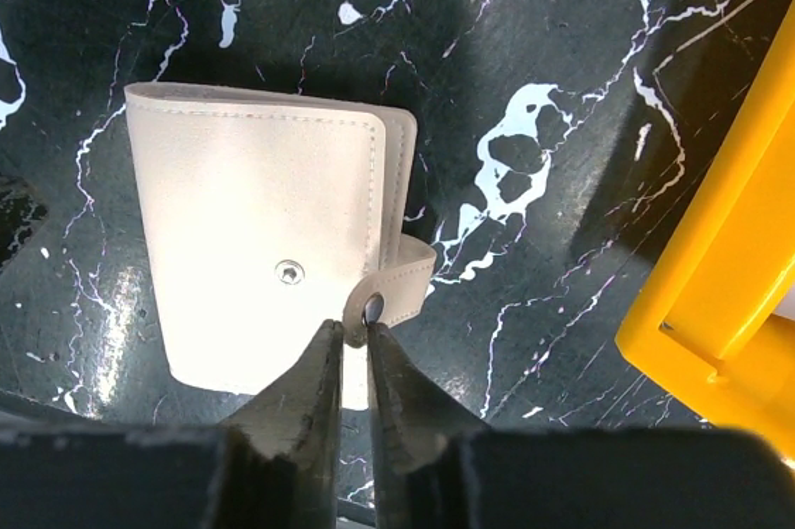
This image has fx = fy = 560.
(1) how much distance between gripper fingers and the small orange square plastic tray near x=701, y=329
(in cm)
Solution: about 9.2 centimetres
